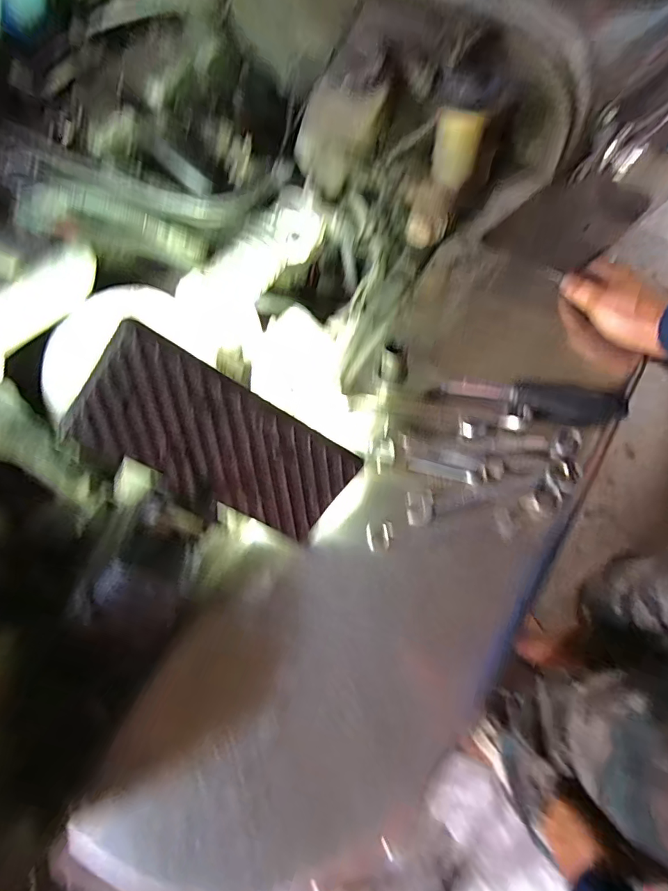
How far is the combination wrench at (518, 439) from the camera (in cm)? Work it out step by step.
Opposite edges: (458, 432), (581, 446)
True size across the line of sight ≈ 11.9 cm
Apparent size = √((581 − 458)² + (446 − 432)²) = 124 px
Focal length ≈ 480 px
Depth = focal length × true size ÷ apparent size = 480 × 11.9 ÷ 124 = 46.1 cm
